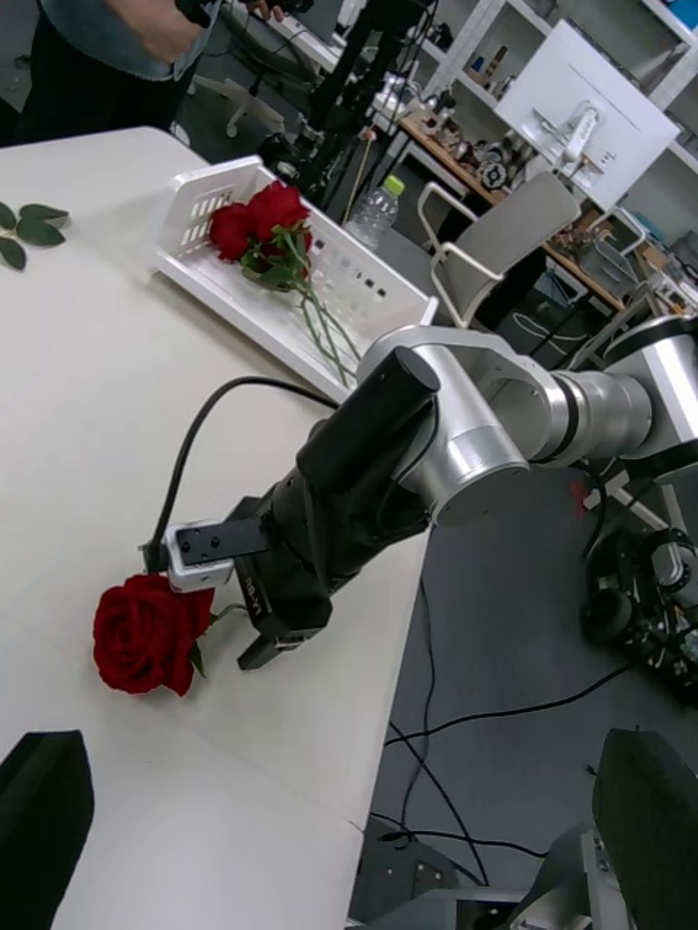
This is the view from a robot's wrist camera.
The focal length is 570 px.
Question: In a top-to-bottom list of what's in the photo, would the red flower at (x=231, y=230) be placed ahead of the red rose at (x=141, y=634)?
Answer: yes

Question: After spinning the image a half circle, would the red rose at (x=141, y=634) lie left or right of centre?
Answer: right

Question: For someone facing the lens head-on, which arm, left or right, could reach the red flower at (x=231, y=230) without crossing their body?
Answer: right

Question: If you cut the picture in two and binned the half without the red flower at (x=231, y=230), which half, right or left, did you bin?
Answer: right

